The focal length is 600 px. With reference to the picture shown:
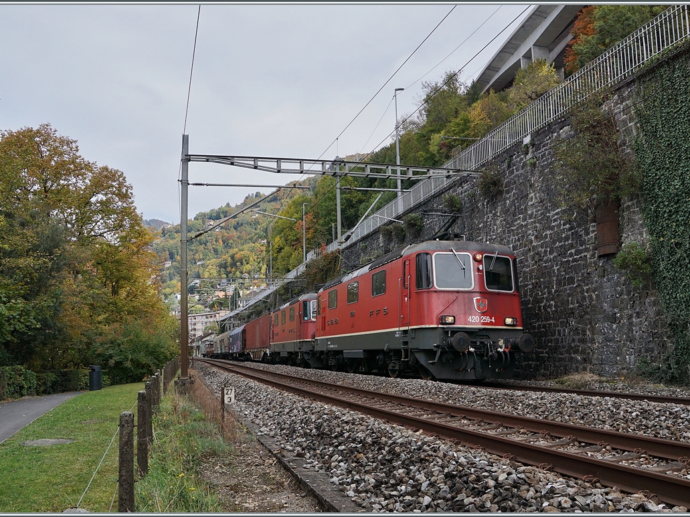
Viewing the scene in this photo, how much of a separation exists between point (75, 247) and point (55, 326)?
3712mm

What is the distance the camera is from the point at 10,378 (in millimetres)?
17816

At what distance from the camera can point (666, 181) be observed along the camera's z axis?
520 inches

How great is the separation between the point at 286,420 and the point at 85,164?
951 inches

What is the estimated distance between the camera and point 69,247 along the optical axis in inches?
877

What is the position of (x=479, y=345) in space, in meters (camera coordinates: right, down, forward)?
(3.06, 1.98, 13.73)

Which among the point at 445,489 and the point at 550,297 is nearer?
the point at 445,489

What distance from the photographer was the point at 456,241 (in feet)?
48.1

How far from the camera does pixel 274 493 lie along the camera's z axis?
5.83 meters

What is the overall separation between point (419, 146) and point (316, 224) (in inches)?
832

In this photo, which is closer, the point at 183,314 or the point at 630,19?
the point at 183,314

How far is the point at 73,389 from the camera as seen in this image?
22.2m

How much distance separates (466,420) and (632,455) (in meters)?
3.00

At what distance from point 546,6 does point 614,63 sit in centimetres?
2725

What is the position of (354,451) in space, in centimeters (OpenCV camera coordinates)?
(11, 224, 697)

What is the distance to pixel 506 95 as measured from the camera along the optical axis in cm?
4097

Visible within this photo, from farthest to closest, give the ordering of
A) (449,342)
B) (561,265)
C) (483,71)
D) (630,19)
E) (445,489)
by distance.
(483,71), (630,19), (561,265), (449,342), (445,489)

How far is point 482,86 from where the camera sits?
52233 mm

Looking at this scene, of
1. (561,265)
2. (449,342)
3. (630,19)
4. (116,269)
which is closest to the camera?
(449,342)

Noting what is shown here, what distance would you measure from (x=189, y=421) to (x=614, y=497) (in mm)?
7253

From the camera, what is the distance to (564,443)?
6667mm

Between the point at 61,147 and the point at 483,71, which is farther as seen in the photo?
the point at 483,71

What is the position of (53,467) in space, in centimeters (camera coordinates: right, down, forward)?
(-369, 265, 757)
